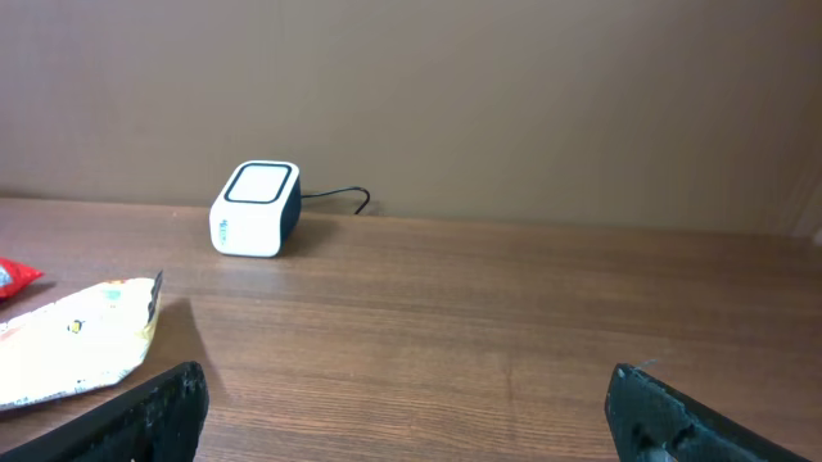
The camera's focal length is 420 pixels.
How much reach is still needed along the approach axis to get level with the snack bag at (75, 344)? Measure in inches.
6.8
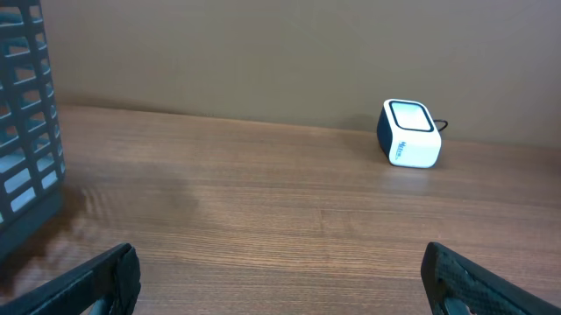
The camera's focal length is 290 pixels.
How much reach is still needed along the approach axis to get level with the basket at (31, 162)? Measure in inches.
6.8
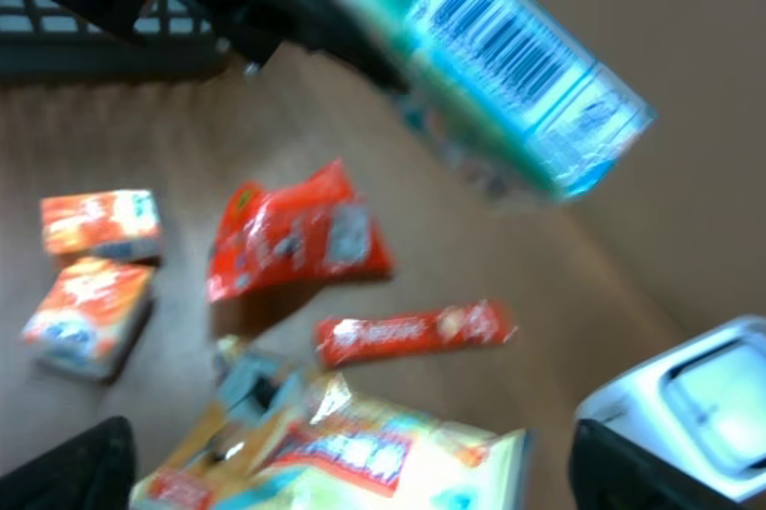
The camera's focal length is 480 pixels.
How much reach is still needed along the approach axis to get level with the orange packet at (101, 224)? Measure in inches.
9.8
